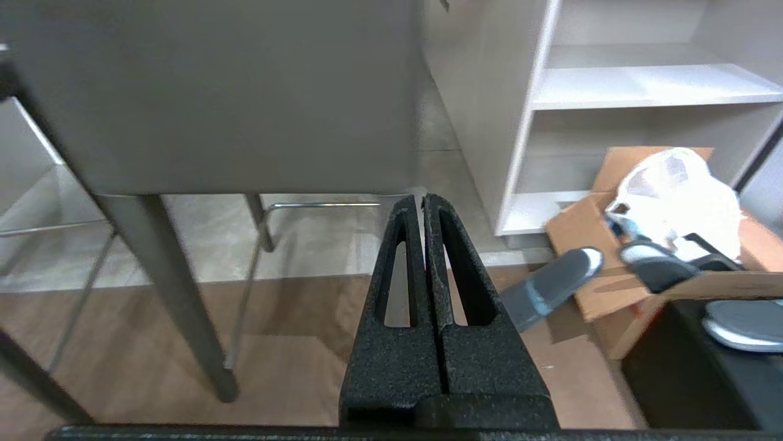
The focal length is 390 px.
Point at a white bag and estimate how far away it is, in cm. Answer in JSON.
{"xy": [678, 201], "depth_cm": 79.8}
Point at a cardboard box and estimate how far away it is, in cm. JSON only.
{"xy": [618, 305], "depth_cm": 70.8}
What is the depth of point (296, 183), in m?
0.416
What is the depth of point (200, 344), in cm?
63.0
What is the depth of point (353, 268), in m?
1.017
